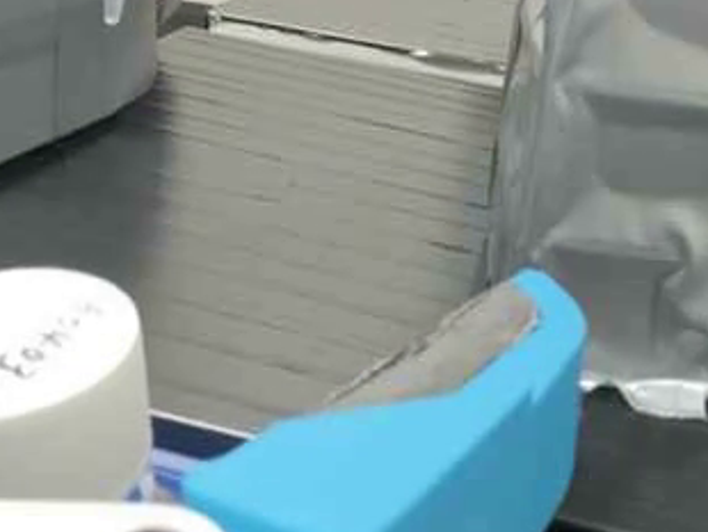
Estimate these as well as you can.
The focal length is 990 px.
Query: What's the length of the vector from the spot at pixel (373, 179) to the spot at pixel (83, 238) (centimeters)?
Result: ~9.4cm
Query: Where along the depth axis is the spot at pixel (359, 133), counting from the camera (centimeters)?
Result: ~36.3cm
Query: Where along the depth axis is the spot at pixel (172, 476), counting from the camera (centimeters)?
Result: ~20.5cm
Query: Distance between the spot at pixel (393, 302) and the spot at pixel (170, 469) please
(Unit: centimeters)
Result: ~7.5cm
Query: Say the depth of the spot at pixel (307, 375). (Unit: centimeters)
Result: ~22.8cm
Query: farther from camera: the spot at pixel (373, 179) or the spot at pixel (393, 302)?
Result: the spot at pixel (373, 179)
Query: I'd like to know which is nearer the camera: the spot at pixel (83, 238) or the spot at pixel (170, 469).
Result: the spot at pixel (170, 469)
